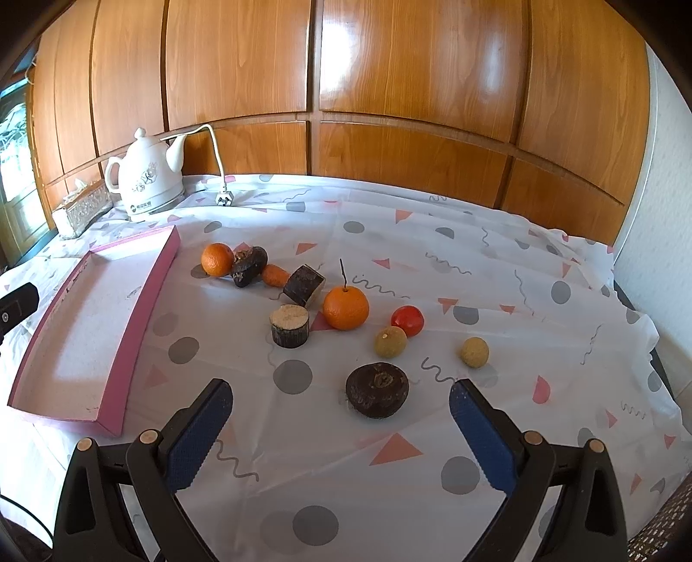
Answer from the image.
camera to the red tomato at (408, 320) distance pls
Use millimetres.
227
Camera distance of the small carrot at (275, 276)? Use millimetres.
270
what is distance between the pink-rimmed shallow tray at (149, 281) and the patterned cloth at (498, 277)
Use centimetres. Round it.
42
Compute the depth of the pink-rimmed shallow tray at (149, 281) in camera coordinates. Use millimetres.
230
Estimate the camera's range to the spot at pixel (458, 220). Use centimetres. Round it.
41
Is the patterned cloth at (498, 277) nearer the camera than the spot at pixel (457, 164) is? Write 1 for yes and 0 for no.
1
